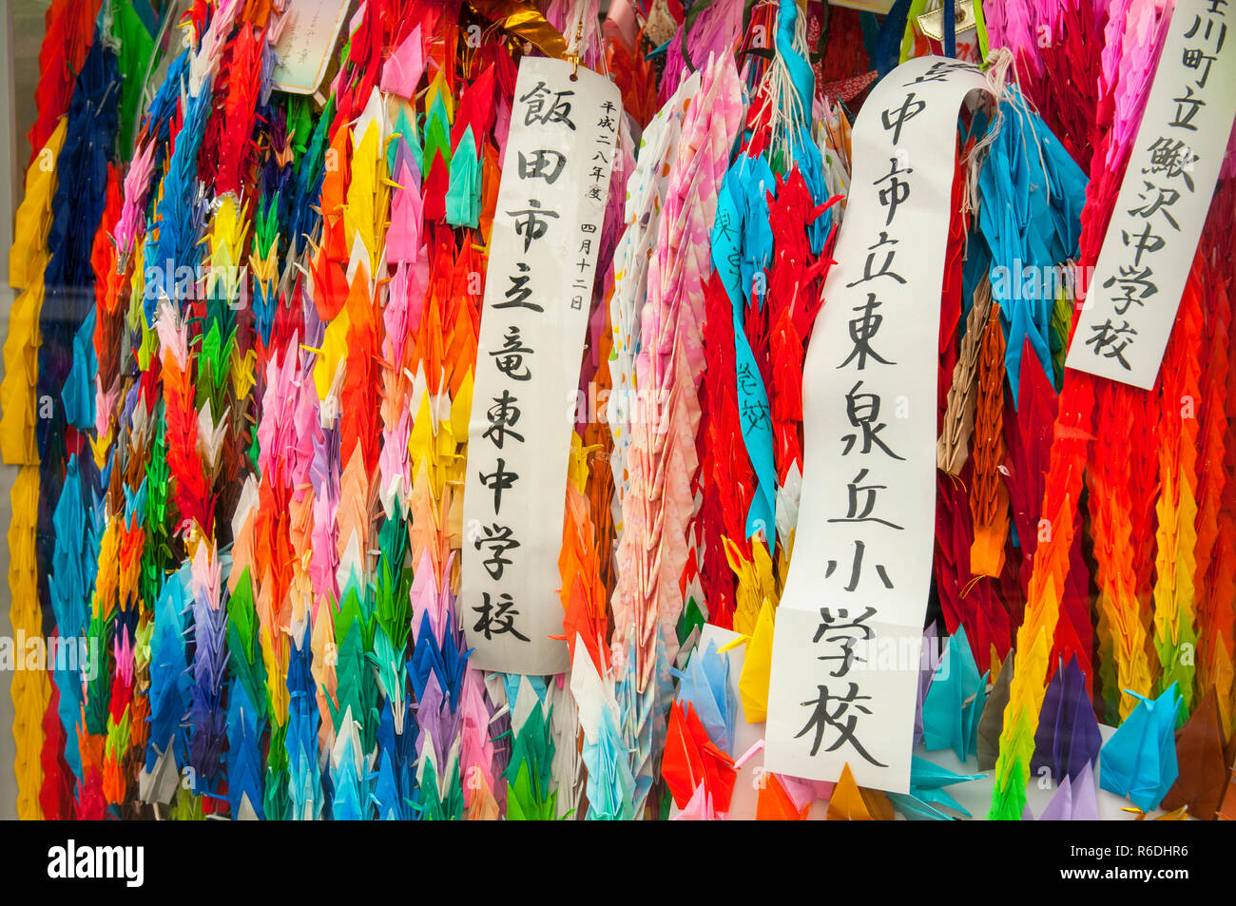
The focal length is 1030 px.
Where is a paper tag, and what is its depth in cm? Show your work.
Pixel: (869, 448)
Edge pixels: (835, 779), (918, 57)
Apparent size = sqrt((918 - 835)^2 + (779 - 57)^2) = 727 px
Actual size ≈ 43.0 cm
Depth = focal length * actual size / apparent size = 1030 * 43.0 / 727 = 60.9 cm
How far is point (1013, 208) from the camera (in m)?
0.62
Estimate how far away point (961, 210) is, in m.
0.63
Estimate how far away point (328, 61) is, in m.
0.73
